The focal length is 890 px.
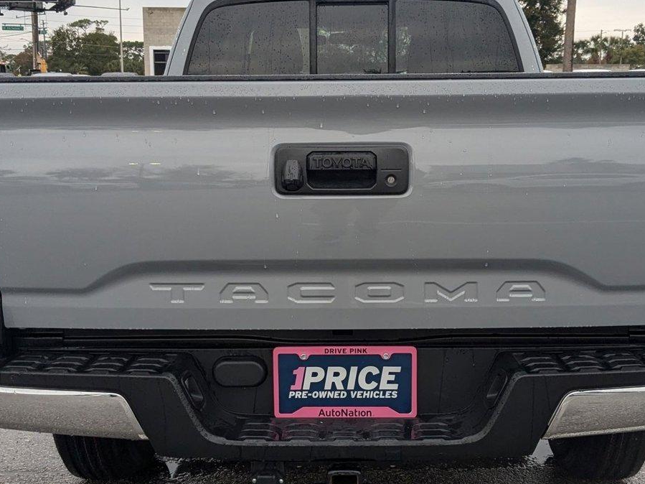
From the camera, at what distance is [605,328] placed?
245 cm

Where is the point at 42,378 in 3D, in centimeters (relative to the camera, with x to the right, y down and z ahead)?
(-74, 36, 239)

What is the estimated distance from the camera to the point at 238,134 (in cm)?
231

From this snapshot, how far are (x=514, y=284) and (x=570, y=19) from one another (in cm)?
3162

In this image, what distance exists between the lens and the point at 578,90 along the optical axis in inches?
88.5

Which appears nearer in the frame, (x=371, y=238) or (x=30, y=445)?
(x=371, y=238)

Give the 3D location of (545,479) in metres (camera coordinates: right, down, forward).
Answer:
(0.87, 0.93, 3.41)

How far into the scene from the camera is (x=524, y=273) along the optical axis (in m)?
2.35

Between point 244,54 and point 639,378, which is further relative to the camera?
point 244,54

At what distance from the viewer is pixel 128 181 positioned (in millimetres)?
2326

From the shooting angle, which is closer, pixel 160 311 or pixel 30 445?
pixel 160 311

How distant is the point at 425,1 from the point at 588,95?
5.87 feet

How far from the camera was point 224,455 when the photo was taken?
7.88ft

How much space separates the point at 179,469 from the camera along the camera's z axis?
11.8 feet

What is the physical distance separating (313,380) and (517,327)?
58cm

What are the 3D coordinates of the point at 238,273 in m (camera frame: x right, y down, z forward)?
(-0.22, 0.09, 2.39)

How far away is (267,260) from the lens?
7.71 ft

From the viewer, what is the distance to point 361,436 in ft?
7.80

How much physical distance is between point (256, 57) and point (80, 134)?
5.67ft

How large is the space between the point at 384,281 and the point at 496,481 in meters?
1.43

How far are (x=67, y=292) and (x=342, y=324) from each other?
2.45 feet
